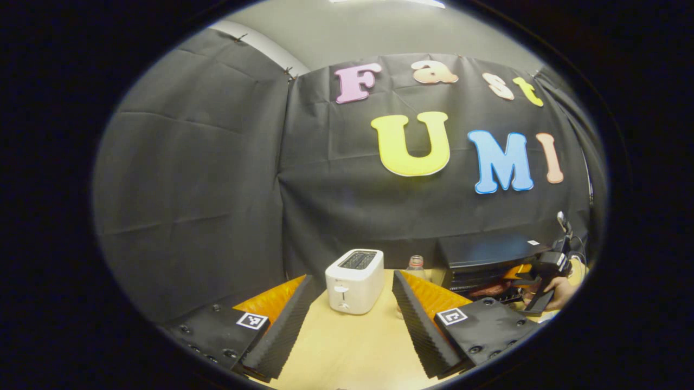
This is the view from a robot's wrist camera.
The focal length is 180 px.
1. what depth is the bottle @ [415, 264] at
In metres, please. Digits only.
0.359
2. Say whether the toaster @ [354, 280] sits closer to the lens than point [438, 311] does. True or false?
False.
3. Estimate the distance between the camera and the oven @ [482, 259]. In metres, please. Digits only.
0.309
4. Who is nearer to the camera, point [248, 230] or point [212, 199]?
point [212, 199]
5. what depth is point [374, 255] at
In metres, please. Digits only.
0.533
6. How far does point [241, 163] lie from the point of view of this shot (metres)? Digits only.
0.606
